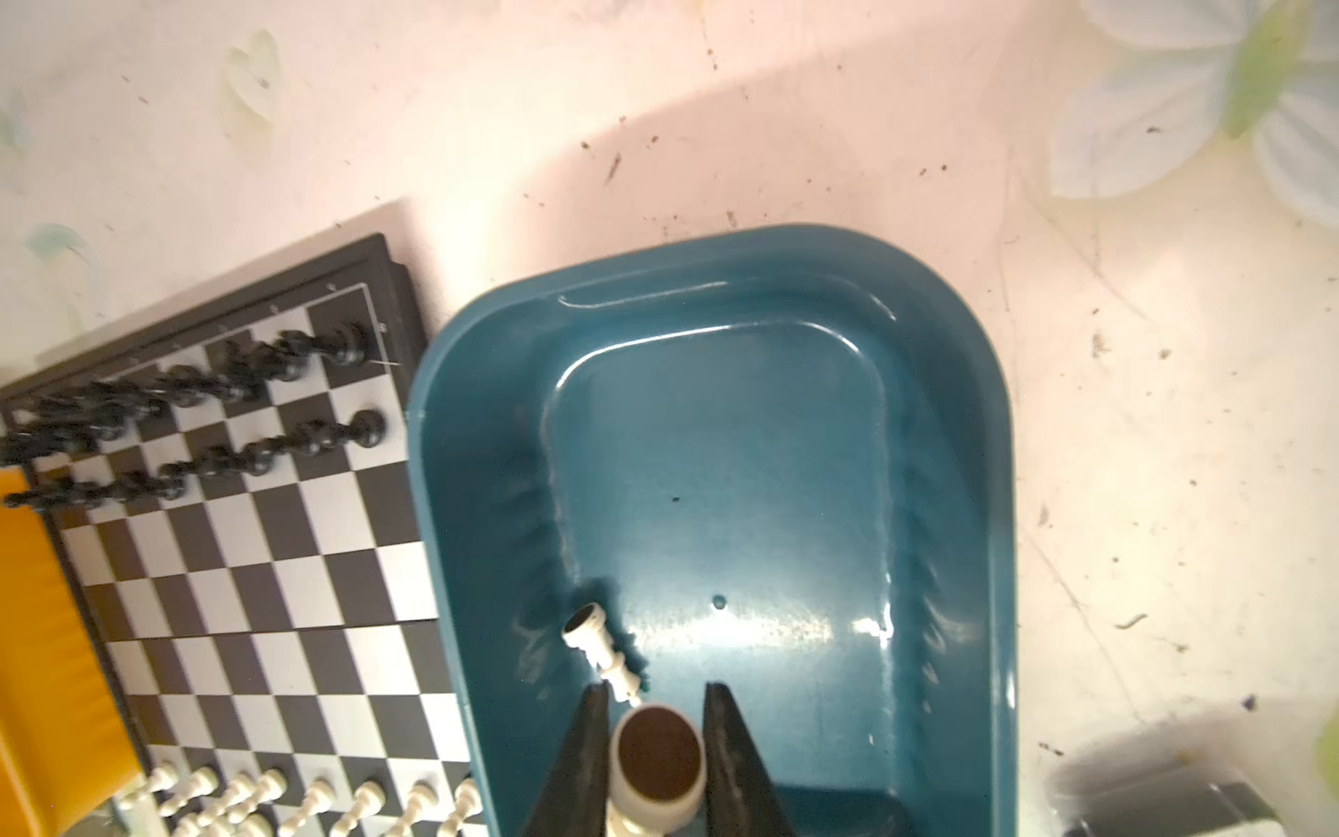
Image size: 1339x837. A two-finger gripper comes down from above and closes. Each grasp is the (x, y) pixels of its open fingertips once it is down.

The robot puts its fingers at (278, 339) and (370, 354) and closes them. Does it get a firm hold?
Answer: No

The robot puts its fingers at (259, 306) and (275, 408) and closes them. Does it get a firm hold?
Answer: Yes

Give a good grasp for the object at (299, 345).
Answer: [[310, 281], [335, 409]]

